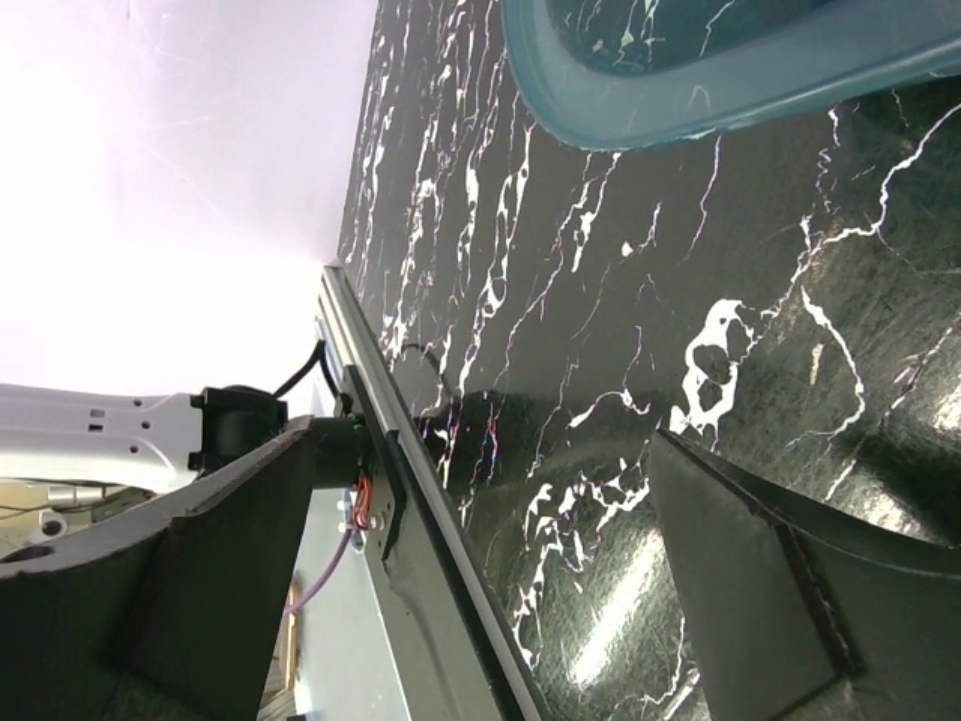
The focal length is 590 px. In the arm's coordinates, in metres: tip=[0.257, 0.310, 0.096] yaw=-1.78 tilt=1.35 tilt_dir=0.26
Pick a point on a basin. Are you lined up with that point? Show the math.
Basin: at (721, 90)
Spot straight below the gripper: (717, 448)
Offset right in the picture ≈ 0.077 m
Offset up in the picture ≈ 0.052 m
Picture right, in the arm's axes = (cos(yaw), sin(yaw)) = (cos(-1.78), sin(-1.78)) = (-0.208, -0.978)
Picture up, in the arm's axes = (-sin(yaw), cos(yaw)) = (0.978, -0.208)
Move = offset right × picture right + offset up × picture up = 0.077 × (-0.208, -0.978) + 0.052 × (0.978, -0.208) = (0.035, -0.086) m
Goal = tip + move = (0.257, 0.310) + (0.035, -0.086) = (0.292, 0.224) m
Length of the move = √(0.035² + (-0.086)²) = 0.093 m
Lined up (within 0.02 m)? 0.093 ≥ 0.02, so no
